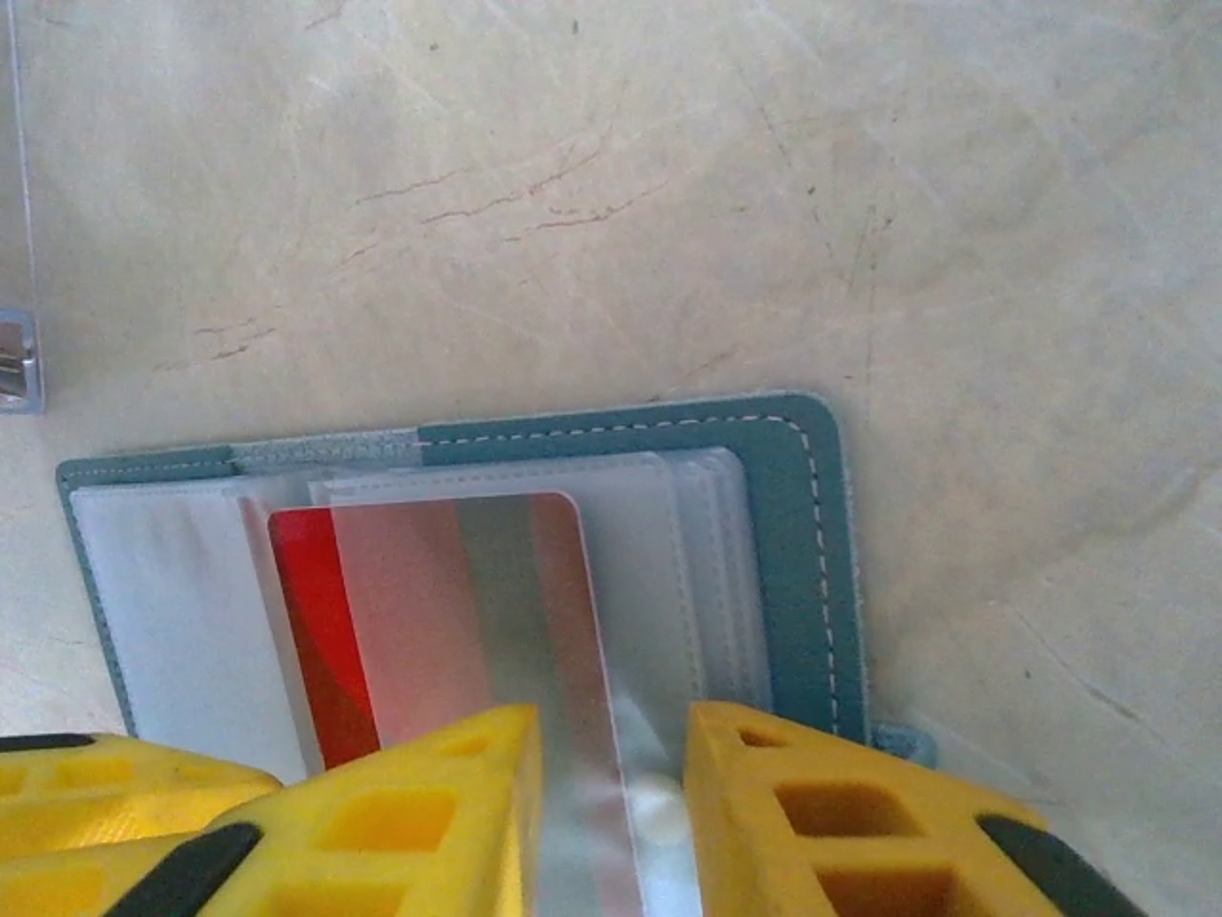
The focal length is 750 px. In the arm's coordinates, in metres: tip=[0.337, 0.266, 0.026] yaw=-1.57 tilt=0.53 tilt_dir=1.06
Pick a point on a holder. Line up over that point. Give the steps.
Holder: pixel (821, 554)
Spot straight below the gripper: (632, 723)
Offset right in the image ≈ 0.022 m
Offset up in the image ≈ 0.026 m
Image right, in the arm's axes = (cos(yaw), sin(yaw)) = (cos(-1.57), sin(-1.57)) = (0.001, -1.000)
Image up, in the arm's axes = (-sin(yaw), cos(yaw)) = (1.000, 0.001)
Move = offset right × image right + offset up × image up = 0.022 × (0.001, -1.000) + 0.026 × (1.000, 0.001) = (0.026, -0.022) m
Target = tip + move = (0.337, 0.266) + (0.026, -0.022) = (0.363, 0.244) m
Distance to move = √(0.026² + (-0.022)²) = 0.034 m
Lined up to begin with (within 0.02 m)? 0.034 ≥ 0.02, so no
